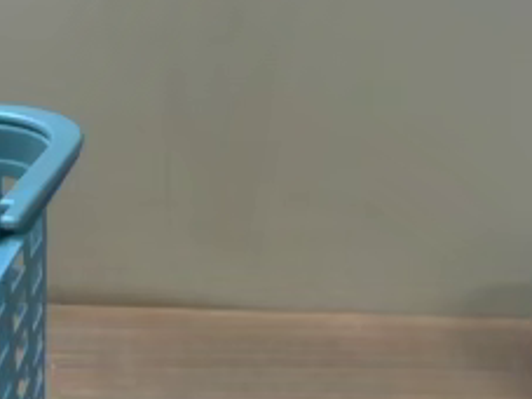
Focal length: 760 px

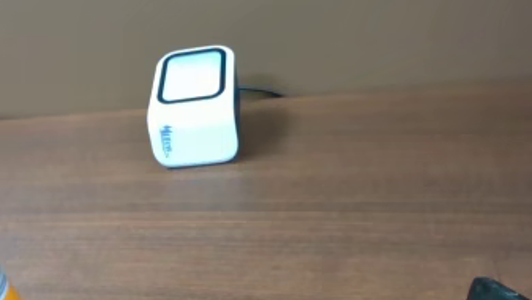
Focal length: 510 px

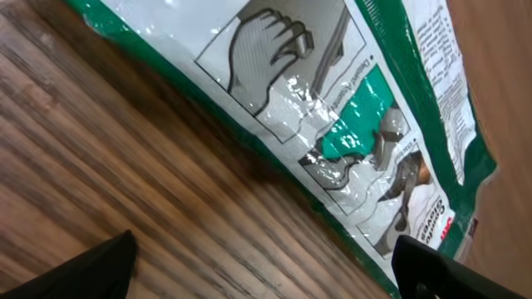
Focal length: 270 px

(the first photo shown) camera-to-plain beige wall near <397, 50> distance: 68.4 cm
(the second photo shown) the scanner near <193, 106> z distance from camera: 50.2 cm
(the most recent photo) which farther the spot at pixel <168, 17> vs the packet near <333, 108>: the packet near <333, 108>
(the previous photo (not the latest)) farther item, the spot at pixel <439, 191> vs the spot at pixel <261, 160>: the spot at pixel <261, 160>
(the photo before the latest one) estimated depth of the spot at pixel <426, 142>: 49.8 cm
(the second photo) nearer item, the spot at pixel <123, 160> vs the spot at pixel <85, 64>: the spot at pixel <123, 160>
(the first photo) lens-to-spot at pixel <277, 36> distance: 68.0 cm
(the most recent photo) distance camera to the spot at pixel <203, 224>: 11.1 cm
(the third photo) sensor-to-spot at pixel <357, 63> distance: 9.9 cm
